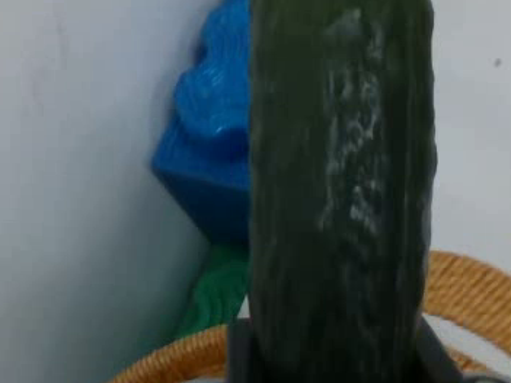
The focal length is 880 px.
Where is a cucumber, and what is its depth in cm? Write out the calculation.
Position in the image: (344, 136)
Opposite edges: (252, 209), (430, 209)
Span in pixels = 430 − 252 = 178 px
Actual span ≈ 3.0 cm
Distance from the camera = focal length × actual span / span in pixels = 880 × 3.0 / 178 = 14.8 cm
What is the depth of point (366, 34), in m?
0.137
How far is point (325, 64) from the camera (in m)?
0.139
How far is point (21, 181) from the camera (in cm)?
55.1
